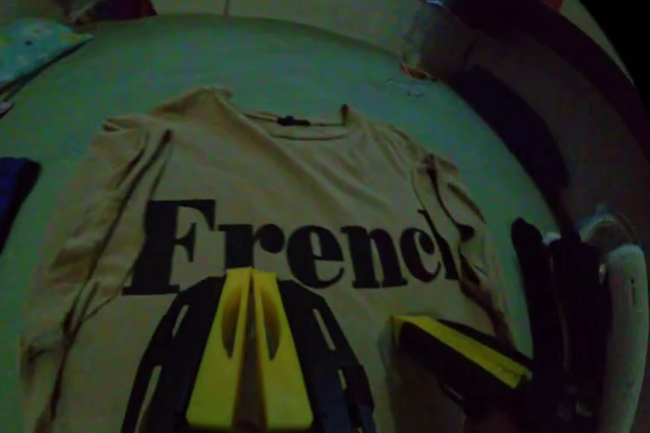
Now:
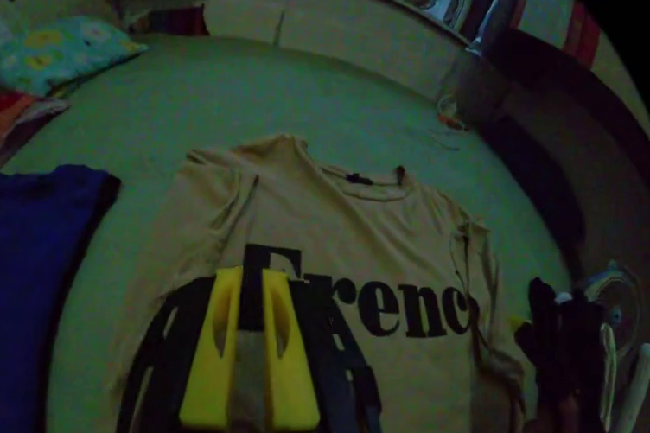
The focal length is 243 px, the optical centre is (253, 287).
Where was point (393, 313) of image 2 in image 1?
[335, 260]
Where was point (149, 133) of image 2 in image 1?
[75, 114]
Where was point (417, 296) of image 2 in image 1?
[366, 239]
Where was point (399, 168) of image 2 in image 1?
[344, 107]
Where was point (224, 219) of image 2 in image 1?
[123, 178]
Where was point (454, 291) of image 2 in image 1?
[416, 232]
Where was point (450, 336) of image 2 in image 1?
[413, 285]
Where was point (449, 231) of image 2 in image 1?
[408, 167]
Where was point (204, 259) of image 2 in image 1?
[98, 221]
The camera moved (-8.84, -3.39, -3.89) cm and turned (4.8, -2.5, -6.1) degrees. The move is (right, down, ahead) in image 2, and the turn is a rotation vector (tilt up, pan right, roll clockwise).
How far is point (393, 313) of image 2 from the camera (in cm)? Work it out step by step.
Match in image 1: (335, 260)
Lens distortion: too large to triangulate
Depth ≈ 30.4 cm
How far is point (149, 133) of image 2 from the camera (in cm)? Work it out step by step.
Match in image 1: (75, 114)
Lens distortion: too large to triangulate
Depth ≈ 40.7 cm
